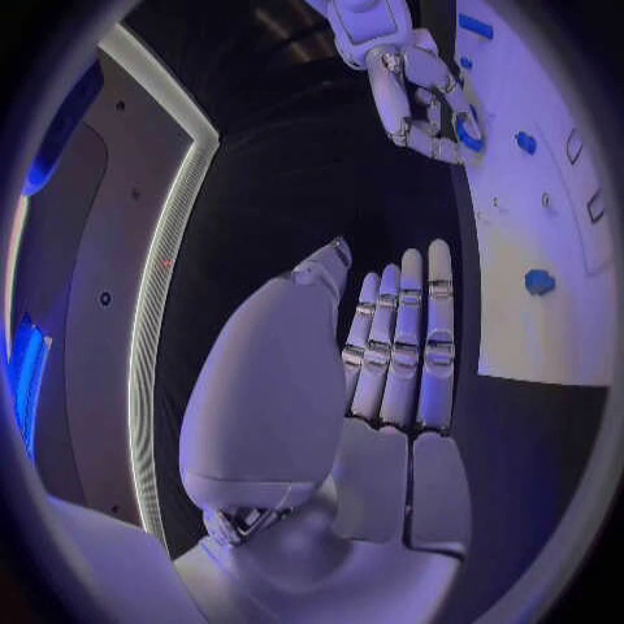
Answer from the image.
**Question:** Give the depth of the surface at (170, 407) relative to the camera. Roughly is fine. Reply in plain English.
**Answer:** Approximately 87 centimeters.

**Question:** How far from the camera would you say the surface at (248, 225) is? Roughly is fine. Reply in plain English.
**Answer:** Estimated at 84 centimeters.

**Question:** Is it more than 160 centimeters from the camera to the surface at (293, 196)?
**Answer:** No

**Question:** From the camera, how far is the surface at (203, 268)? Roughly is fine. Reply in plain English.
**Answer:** Roughly 93 centimeters.

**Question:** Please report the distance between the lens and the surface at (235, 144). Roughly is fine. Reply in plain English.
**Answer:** 113 centimeters from the camera.

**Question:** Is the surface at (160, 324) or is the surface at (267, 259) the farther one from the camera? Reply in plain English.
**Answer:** That would be the surface at (160, 324).

